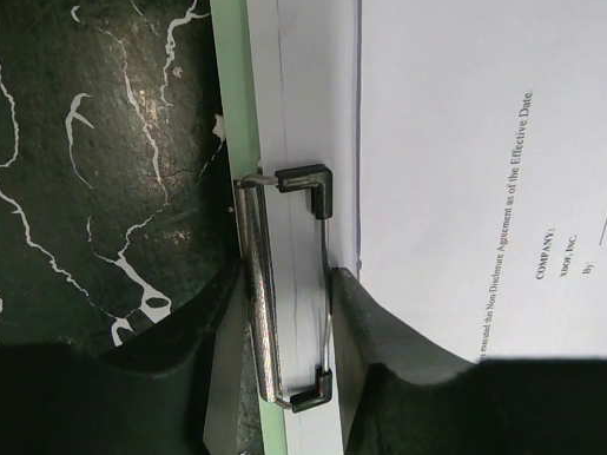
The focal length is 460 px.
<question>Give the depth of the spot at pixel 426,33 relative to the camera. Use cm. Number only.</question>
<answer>12.1</answer>
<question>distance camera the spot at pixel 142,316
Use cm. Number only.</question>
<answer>15.7</answer>
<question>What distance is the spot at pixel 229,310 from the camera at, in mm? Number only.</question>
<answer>102</answer>
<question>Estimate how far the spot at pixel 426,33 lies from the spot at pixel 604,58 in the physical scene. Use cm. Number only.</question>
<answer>5.4</answer>
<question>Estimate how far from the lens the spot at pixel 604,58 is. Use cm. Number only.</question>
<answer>12.9</answer>
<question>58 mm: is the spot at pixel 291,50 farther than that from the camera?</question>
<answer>Yep.</answer>
